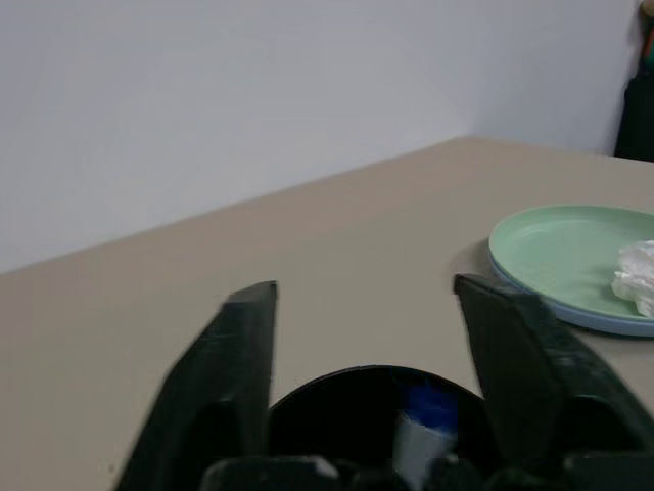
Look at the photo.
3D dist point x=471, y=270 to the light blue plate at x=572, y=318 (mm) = 105
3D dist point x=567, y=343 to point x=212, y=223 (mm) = 512
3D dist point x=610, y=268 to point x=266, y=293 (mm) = 374
